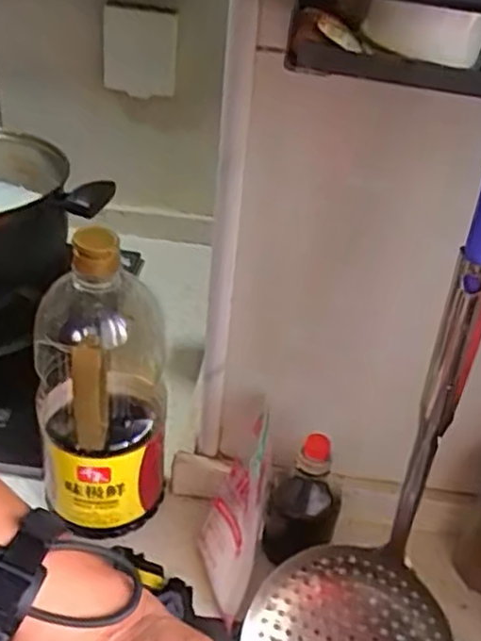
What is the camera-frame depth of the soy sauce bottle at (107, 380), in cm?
56.5
